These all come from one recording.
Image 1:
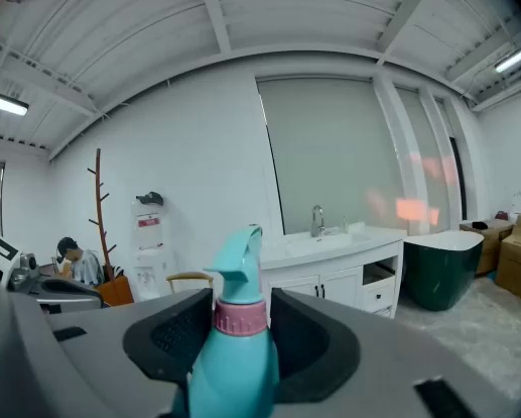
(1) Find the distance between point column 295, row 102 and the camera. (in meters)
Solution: 1.47 m
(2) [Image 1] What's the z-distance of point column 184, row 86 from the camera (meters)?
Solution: 1.33 m
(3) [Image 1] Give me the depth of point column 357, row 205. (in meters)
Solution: 1.44 m
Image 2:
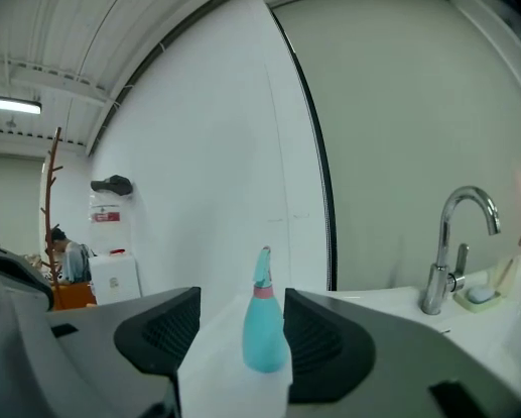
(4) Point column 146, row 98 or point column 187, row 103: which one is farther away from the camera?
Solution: point column 146, row 98
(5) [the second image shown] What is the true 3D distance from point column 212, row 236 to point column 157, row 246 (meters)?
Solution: 0.39 m
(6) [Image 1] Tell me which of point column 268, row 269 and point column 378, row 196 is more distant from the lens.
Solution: point column 378, row 196
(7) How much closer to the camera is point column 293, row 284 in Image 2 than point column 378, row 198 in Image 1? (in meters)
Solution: 1.06 m
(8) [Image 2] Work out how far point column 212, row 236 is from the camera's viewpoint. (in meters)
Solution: 0.51 m
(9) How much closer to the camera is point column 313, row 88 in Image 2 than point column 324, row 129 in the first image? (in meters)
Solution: 0.94 m
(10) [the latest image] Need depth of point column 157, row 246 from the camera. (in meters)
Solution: 0.65 m
